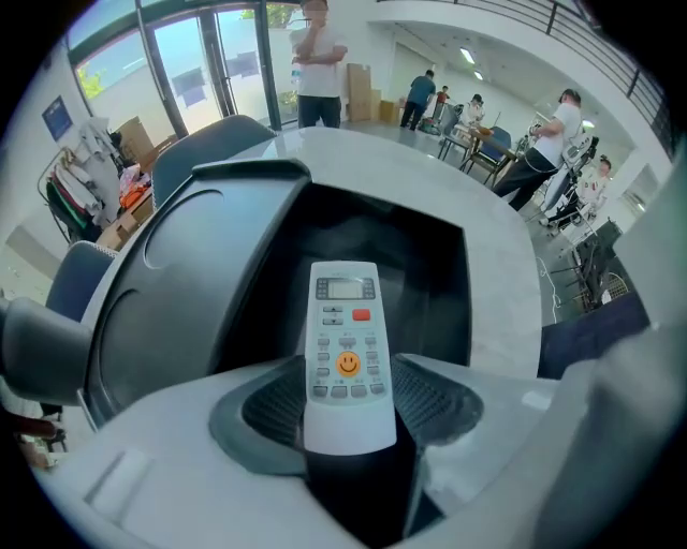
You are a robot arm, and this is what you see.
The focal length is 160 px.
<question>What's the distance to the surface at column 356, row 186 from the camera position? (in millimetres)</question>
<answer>215 mm</answer>
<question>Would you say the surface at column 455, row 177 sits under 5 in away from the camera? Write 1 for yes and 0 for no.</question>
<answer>0</answer>
